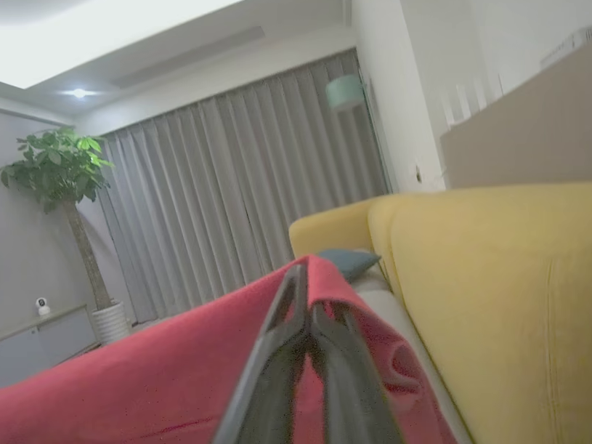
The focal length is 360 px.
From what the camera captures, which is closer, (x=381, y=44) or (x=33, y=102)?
(x=381, y=44)

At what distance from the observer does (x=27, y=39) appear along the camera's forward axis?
8.558ft

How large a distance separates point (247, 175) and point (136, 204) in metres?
1.25

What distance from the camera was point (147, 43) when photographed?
10.180ft

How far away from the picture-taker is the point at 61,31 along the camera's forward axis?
264.5 centimetres

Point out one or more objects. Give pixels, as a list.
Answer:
- garment (131, 407)

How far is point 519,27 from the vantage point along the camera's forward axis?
3.961ft

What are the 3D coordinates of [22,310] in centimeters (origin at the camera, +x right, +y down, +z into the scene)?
(-209.3, 67.7, 270.4)

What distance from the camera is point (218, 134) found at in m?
3.75

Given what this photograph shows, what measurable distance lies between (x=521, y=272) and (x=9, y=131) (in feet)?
12.85

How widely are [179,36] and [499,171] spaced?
9.758 ft

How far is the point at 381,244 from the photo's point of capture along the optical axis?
1.68 meters

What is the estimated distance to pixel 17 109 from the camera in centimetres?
319.7

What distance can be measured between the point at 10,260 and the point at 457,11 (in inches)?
131.53

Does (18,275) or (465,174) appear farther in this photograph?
(18,275)

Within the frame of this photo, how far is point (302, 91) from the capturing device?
3626 millimetres

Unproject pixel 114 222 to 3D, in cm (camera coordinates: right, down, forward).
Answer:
(-197.1, 0.4, 393.9)
